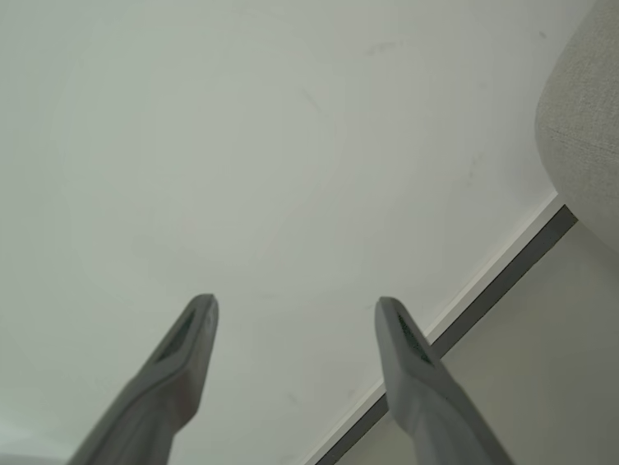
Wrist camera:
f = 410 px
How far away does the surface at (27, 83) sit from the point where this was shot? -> About 56.8 centimeters.
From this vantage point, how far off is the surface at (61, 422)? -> It's 84.2 centimeters away.
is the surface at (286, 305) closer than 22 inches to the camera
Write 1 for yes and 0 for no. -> 0
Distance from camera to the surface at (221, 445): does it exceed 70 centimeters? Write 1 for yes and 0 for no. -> 1
